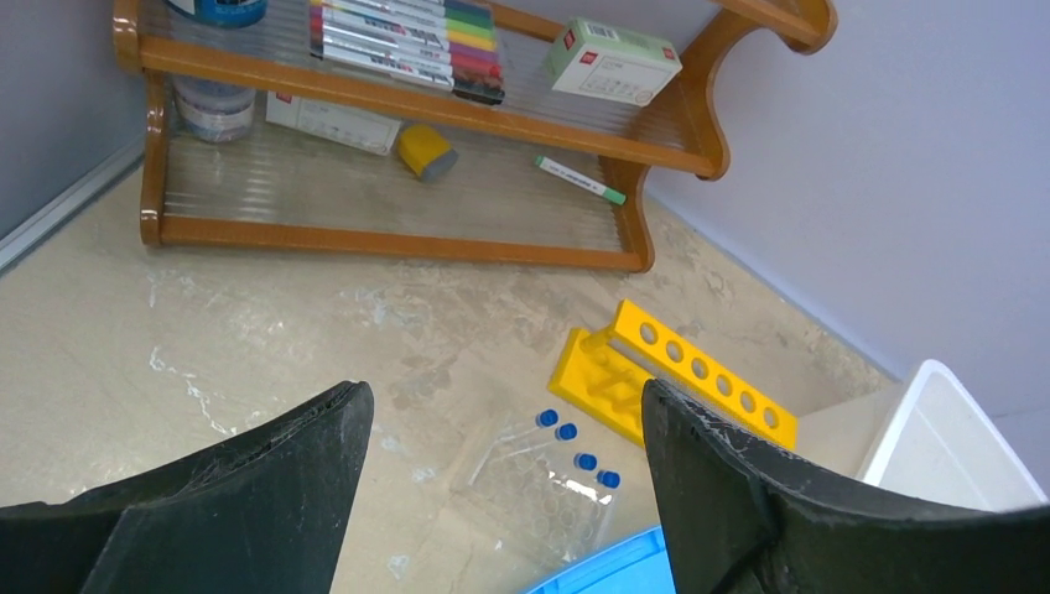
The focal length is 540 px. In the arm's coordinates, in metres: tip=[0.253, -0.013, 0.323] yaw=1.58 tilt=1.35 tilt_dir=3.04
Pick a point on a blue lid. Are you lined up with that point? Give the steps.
Blue lid: at (562, 432)
Where the gripper would land if it went straight down: (327, 506)
Gap right in the image: about 0.199 m
Gap up in the image: about 0.078 m
Image right, in the arm's axes = (cos(yaw), sin(yaw)) = (cos(1.58), sin(1.58)) = (-0.009, 1.000)
Image up, in the arm's axes = (-sin(yaw), cos(yaw)) = (-1.000, -0.009)
Move = gap right * image right + gap up * image up = 0.199 * (-0.009, 1.000) + 0.078 * (-1.000, -0.009) = (-0.080, 0.198) m
Goal = tip + move = (0.253, -0.013) + (-0.080, 0.198) = (0.173, 0.185) m
Distance to move = sqrt((-0.080)^2 + 0.198^2) = 0.214 m
Lined up (within 0.02 m)? 0.214 >= 0.02, so no
